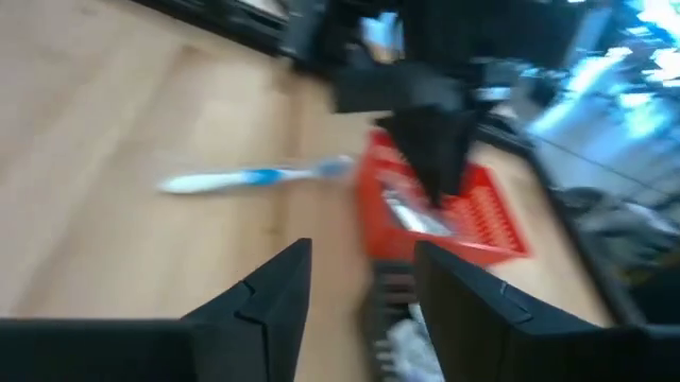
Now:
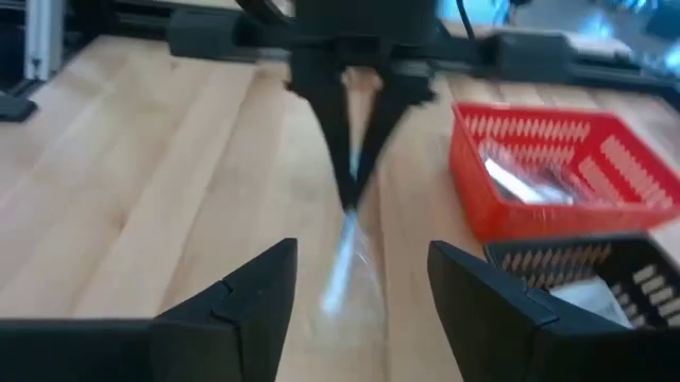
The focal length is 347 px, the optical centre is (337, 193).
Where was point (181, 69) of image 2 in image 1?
[95, 17]
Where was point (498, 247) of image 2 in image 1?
[382, 266]
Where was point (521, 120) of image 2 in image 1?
hidden
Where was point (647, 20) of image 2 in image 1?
[532, 89]
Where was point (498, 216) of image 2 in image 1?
[387, 239]
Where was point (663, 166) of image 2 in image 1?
[512, 218]
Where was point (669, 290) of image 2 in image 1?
hidden
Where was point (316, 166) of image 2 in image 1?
[231, 159]
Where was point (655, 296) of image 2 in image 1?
hidden
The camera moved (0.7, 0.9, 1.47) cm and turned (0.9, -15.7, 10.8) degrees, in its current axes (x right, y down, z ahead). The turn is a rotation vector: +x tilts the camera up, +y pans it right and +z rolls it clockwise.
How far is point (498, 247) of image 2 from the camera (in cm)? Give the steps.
Same point in image 1: (382, 266)
Lens distortion: small
With the camera's turn undone = (382, 266) rotated by (-0.9, 15.7, -10.8) degrees = (500, 258)
Shift in y = 258 - 247 = 11 px
Pixels from centre = 258 - 193 = 65 px
Depth = (focal length * move down - pixels from centre * move ahead) / shift = (347 * 0.9 - 65 * 1.47) / 11 = (312.3 - 95.55) / 11 = 216.75 / 11 = 19.7 cm
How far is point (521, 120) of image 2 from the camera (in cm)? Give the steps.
Same point in image 1: hidden, so can't triangulate
Depth by eye: about 29.9 cm
